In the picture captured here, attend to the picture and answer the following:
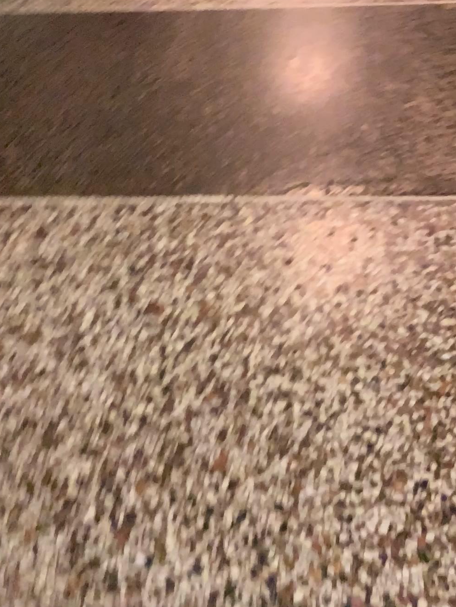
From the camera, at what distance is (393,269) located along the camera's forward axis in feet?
4.82

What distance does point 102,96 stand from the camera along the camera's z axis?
185 cm

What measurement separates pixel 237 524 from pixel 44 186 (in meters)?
0.90

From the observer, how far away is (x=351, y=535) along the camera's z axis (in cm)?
117

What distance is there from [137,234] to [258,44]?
28.8 inches

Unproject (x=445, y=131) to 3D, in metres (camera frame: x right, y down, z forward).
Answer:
(0.51, -0.40, 1.70)

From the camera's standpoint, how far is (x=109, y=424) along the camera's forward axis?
1.31 m

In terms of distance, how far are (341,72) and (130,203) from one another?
67 centimetres

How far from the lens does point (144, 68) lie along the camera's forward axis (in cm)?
191

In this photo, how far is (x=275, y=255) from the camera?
59.4 inches

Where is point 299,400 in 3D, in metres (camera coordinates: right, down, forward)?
(0.13, 0.17, 1.32)

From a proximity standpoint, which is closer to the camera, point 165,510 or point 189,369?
point 165,510

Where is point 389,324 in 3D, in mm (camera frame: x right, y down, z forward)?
(306, 40, 1396)

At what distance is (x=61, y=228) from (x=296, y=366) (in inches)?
24.0

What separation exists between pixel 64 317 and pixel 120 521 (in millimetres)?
430

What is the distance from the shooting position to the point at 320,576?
1136 millimetres

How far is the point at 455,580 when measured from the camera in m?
1.12

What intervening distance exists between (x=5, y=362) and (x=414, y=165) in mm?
967

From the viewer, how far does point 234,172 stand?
1.66m
